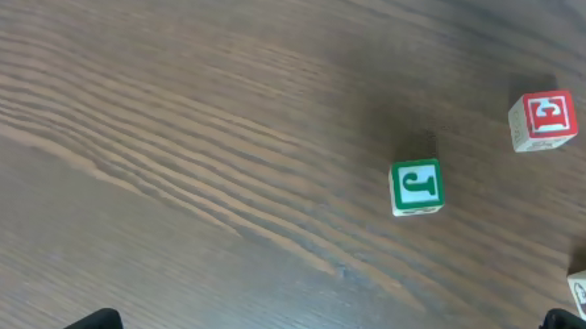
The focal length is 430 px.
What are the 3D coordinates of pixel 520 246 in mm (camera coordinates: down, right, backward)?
(54, 150, -267)

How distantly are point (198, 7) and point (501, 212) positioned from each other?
278 mm

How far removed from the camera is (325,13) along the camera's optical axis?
1.092ft

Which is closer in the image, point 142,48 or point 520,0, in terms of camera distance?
point 520,0

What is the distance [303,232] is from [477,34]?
19.1 centimetres

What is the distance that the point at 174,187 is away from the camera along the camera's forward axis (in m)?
0.320

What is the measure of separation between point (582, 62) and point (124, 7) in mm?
355

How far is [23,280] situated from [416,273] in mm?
284

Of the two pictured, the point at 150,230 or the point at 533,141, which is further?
the point at 150,230

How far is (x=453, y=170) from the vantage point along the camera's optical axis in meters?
0.287

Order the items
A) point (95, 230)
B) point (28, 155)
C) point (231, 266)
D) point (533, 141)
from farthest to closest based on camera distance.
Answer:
1. point (28, 155)
2. point (95, 230)
3. point (231, 266)
4. point (533, 141)

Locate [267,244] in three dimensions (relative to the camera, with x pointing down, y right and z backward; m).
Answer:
(0.056, -0.017, -0.298)

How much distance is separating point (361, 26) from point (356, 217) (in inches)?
5.70

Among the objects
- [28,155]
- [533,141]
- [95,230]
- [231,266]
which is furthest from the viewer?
[28,155]

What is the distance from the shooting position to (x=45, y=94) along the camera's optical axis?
0.360m

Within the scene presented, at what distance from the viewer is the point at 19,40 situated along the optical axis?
377 millimetres

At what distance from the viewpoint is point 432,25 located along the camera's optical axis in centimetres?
31.5

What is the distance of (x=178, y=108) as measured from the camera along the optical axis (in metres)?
0.335

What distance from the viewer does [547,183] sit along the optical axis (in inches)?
10.78

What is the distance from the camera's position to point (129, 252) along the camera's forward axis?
1.033ft

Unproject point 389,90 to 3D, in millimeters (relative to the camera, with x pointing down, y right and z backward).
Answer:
(-54, 70, -309)

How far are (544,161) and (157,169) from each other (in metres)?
0.275

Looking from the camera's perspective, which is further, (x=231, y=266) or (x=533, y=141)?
(x=231, y=266)
